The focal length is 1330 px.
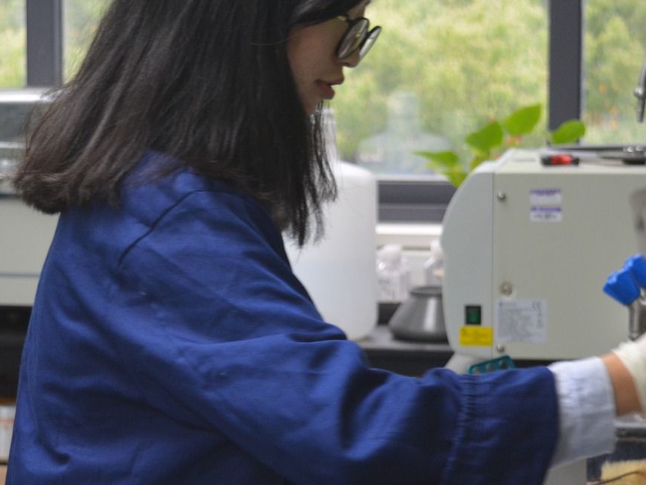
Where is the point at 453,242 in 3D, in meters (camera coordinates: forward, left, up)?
(2.07, -0.20, 0.00)

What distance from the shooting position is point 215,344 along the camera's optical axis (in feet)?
2.99

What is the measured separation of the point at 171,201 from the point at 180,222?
19mm

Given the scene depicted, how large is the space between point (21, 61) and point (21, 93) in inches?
33.1

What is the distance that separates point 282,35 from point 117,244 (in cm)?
22

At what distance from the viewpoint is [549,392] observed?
0.89 meters

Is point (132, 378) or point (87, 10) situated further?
point (87, 10)

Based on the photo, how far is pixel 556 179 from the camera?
207 cm

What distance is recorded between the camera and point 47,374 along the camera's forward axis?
3.49ft

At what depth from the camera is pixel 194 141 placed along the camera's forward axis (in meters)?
1.02

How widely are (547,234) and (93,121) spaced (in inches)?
44.3

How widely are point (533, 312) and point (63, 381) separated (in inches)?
45.4

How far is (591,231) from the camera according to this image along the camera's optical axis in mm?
2068

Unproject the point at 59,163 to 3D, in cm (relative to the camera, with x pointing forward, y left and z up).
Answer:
(106, 21, 6)

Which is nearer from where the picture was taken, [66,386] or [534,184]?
[66,386]

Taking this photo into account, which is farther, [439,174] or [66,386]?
[439,174]

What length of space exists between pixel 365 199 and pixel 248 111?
79.9 inches

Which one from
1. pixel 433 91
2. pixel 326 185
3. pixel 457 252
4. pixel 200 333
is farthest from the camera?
pixel 433 91

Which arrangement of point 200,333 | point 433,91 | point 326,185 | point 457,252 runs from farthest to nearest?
point 433,91 > point 457,252 > point 326,185 > point 200,333

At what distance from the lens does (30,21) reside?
3925 millimetres

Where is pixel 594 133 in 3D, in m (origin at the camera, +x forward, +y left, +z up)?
(3.74, -0.75, 0.30)

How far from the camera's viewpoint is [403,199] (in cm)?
380

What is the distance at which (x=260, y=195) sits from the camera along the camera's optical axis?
1032 millimetres
